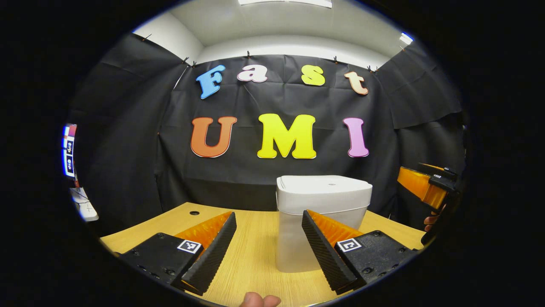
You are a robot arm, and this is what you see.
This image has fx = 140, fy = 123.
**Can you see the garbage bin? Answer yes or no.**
yes

